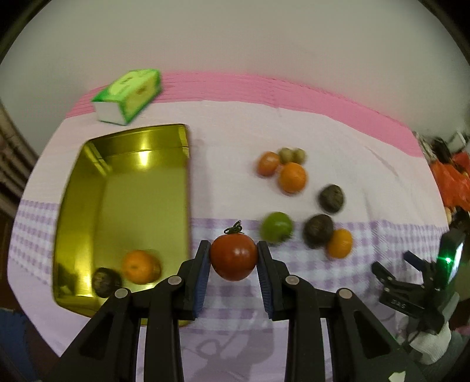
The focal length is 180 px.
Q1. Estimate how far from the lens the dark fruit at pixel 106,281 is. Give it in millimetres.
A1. 150 millimetres.

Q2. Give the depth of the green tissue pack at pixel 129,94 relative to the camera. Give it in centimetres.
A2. 25.1 centimetres.

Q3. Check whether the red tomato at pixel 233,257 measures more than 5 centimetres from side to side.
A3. No.

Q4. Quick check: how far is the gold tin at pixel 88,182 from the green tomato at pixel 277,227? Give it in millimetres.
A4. 281 millimetres.

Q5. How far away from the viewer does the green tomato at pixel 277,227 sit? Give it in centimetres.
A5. 19.0 centimetres.

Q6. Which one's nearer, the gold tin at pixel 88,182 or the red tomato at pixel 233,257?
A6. The red tomato.

